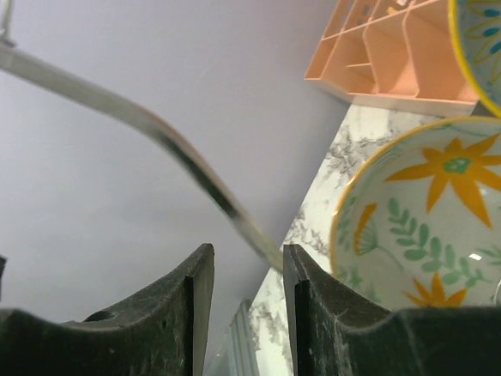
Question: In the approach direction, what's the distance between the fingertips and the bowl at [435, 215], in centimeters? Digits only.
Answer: 4.4

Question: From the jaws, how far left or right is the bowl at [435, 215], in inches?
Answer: right: 4.4

